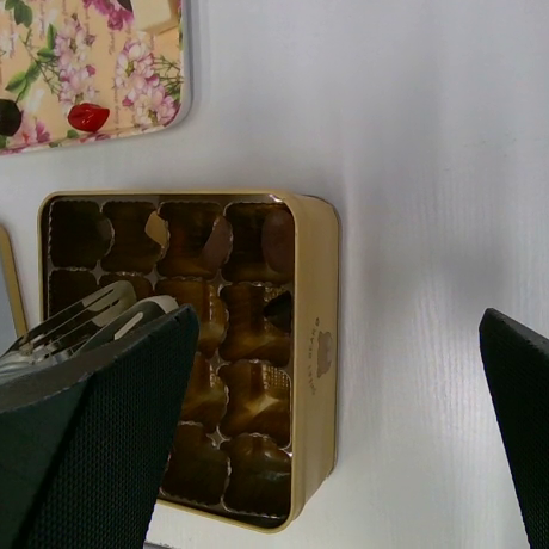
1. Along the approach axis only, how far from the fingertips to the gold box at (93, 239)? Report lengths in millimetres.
125 mm
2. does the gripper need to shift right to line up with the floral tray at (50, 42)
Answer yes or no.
no
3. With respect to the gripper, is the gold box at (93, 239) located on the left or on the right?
left
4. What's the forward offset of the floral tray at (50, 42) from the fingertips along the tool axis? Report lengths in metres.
0.264 m
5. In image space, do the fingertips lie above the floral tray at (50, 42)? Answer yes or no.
no
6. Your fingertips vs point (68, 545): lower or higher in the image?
higher
